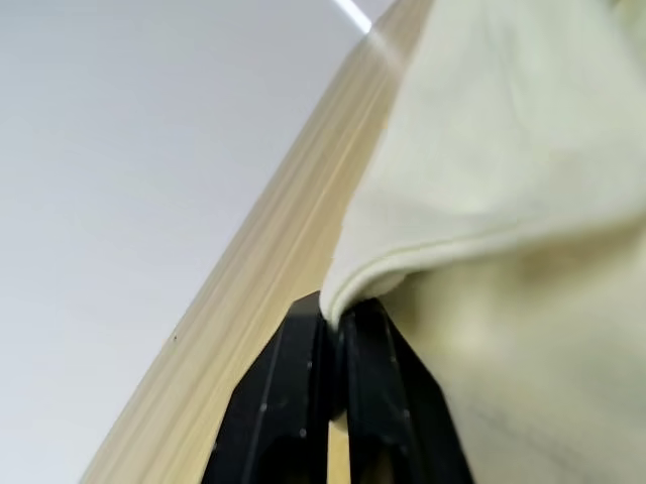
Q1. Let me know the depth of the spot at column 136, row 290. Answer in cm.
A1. 53 cm

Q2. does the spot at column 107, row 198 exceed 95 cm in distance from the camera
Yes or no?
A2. No

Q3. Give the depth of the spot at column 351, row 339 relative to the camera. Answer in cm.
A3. 6 cm

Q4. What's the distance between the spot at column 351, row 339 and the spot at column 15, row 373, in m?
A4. 0.62 m

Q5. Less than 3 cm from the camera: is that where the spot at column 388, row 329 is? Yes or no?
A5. No

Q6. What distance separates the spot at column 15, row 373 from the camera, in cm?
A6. 44 cm

